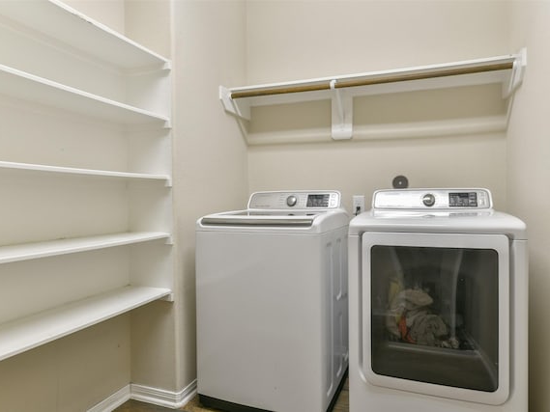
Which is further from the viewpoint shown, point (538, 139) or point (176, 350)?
point (176, 350)

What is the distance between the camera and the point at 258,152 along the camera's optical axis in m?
2.58

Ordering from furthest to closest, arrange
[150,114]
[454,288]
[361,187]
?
[361,187] → [150,114] → [454,288]

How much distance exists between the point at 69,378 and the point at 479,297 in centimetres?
179

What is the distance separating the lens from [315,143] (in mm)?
2426

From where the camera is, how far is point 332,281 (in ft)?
5.53

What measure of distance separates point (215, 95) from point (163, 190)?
2.39 feet

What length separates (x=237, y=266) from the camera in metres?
1.67

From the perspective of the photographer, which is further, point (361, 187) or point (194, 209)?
point (361, 187)

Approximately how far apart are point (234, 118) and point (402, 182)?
1198mm

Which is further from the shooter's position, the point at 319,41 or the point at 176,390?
the point at 319,41

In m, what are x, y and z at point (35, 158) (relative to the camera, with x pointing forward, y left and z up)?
(1.46, 0.99, 0.20)

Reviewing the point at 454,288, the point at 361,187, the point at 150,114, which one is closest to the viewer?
the point at 454,288

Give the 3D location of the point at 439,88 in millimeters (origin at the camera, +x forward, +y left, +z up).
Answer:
(2124, -1034, 741)

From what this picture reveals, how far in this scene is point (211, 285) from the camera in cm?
173

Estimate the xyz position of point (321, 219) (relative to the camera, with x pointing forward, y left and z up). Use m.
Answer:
(1.57, -0.21, -0.06)

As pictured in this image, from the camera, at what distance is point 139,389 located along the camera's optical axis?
188 centimetres

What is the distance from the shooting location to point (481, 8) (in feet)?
6.70

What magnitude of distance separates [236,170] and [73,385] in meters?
1.49

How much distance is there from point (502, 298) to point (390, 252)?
16.7 inches

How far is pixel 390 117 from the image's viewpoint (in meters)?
2.24

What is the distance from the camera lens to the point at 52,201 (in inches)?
59.9

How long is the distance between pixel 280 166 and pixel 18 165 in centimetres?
164
